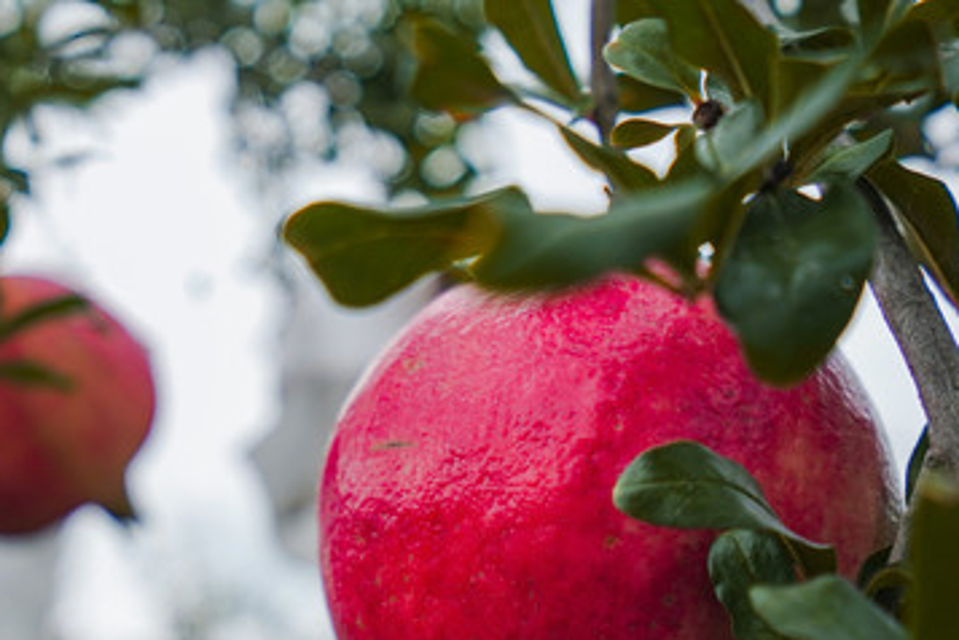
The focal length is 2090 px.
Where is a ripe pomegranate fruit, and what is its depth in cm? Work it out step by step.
Location: (546, 525)
Endpoints: (331, 601), (863, 396)
Apparent span = √((863 - 331)² + (601 - 396)²) = 570 px
Real span ≈ 9.8 cm
Distance = focal length · real span / apparent span = 2090 · 9.8 / 570 = 35.9 cm
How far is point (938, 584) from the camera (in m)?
0.252
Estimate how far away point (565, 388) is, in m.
0.356
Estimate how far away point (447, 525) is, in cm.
35.8
